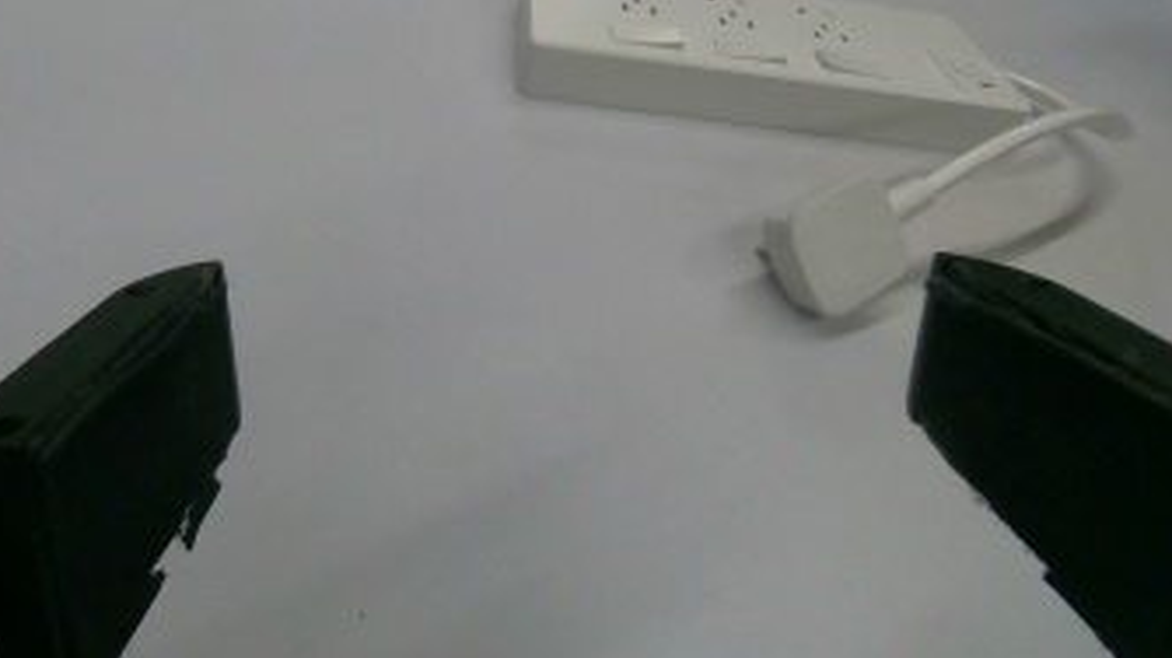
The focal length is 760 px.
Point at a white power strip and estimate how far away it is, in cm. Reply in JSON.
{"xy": [645, 43], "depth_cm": 30.4}
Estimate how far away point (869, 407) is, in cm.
21.2
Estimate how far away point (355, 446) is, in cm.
18.2
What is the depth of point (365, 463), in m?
0.179
